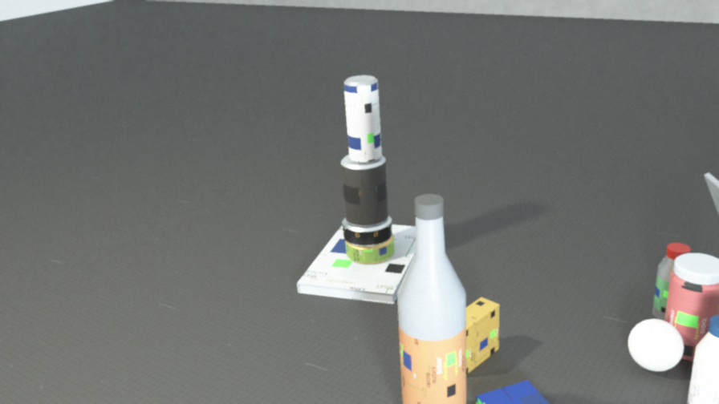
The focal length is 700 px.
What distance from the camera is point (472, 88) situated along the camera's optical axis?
225.0 cm

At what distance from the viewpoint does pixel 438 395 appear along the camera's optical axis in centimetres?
78.5

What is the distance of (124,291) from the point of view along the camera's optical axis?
119.7cm

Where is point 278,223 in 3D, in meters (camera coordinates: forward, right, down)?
(1.408, -0.163, 0.043)

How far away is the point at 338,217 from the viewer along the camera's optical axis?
1.414m

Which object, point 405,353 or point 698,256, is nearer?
point 405,353

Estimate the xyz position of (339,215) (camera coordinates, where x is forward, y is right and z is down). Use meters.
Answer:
(1.425, -0.042, 0.027)

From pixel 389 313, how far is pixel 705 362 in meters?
0.455

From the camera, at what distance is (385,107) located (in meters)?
2.121

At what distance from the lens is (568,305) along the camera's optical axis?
1.068 metres

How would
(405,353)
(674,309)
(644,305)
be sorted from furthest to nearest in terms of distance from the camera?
(644,305), (674,309), (405,353)

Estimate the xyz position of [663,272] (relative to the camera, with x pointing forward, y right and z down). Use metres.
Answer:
(0.991, 0.433, 0.101)

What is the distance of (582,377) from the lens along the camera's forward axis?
35.89 inches

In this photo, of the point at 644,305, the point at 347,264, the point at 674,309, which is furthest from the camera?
the point at 347,264

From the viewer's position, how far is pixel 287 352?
100.5cm

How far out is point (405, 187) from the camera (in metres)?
1.533

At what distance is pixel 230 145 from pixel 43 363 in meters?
0.952

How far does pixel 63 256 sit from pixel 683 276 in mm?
1076

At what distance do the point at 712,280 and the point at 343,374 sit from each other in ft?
1.611

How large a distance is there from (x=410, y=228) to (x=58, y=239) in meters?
0.713

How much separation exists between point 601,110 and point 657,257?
86.3cm

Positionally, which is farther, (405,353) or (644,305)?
(644,305)
